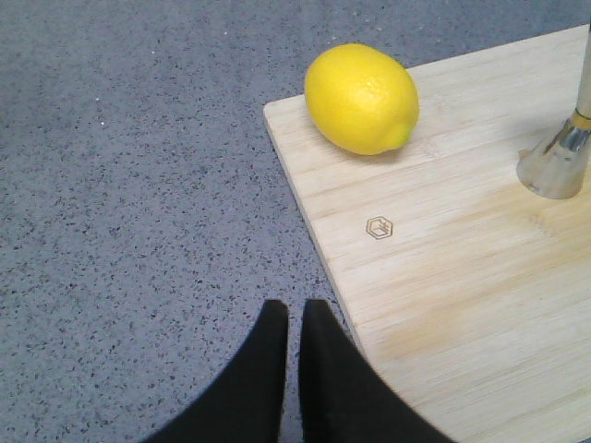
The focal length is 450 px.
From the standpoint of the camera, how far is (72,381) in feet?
0.833

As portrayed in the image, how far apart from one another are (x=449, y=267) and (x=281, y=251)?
104 mm

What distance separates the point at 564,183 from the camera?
0.287m

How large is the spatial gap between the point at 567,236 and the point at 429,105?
0.135m

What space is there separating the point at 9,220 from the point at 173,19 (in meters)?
0.254

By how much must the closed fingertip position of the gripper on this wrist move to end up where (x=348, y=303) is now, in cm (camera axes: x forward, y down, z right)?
(14.0, 2.3, 3.0)

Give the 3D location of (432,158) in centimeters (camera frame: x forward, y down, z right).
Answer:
(31.7, -3.1, 9.5)

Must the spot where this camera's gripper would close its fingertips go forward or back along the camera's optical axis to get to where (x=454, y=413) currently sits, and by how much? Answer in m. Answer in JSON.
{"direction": "forward", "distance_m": 0.105}

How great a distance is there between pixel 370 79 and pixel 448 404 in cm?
18.4

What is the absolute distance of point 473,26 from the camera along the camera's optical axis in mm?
440

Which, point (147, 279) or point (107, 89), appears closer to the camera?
point (147, 279)

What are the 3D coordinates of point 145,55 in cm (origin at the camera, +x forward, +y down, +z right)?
(42.9, -13.8, -14.1)

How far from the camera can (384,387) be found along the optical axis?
3.02 inches

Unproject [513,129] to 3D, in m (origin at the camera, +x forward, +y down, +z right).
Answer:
(0.333, -0.053, 0.158)

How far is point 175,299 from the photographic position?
0.280 metres

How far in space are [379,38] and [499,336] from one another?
29.8cm

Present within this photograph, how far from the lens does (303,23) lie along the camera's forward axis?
0.452 metres

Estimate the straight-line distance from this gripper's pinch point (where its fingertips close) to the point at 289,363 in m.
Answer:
0.150

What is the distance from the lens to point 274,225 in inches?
12.22

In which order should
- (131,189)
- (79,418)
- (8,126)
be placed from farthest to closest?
(8,126), (131,189), (79,418)

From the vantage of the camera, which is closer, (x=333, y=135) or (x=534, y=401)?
(x=534, y=401)

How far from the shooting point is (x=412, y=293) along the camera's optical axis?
0.258 meters

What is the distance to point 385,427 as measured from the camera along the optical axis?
0.212 ft

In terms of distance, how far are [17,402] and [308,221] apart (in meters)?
0.191

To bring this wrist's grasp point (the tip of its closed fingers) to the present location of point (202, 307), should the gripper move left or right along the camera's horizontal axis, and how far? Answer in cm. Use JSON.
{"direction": "left", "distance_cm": 5.6}

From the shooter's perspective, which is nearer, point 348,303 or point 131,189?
point 348,303

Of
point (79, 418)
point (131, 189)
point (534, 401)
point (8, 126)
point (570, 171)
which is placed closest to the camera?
point (534, 401)
